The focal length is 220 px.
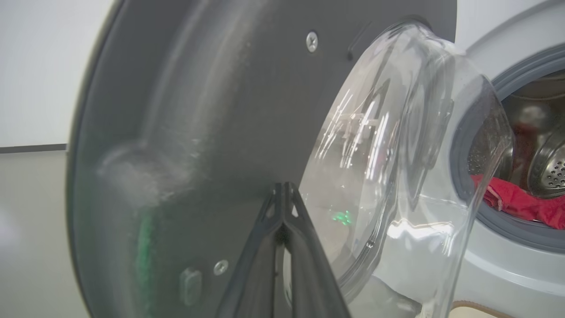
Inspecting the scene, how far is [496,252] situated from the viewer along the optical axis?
0.403 meters

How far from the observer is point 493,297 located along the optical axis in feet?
1.377

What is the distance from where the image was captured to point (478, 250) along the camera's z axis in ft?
1.382

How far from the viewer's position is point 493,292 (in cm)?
41.6

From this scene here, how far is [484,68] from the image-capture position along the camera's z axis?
0.327 meters

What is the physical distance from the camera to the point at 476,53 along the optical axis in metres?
0.325

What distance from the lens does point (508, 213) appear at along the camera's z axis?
0.414 metres

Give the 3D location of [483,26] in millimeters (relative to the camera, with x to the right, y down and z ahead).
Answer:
(294, -214, 298)

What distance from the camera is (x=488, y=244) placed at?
40.7cm

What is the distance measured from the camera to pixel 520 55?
29.5cm

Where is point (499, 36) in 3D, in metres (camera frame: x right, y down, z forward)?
(0.321, -0.200, 0.298)
